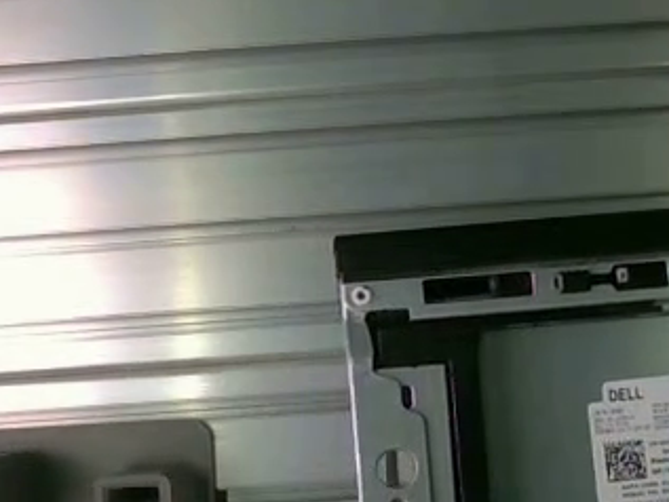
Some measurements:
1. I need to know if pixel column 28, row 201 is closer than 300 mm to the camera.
No.
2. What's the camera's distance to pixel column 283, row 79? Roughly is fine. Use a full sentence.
In this image, the depth of pixel column 283, row 79 is roughly 391 mm.
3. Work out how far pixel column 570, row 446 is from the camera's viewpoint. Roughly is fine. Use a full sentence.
From the lens, pixel column 570, row 446 is about 207 mm away.
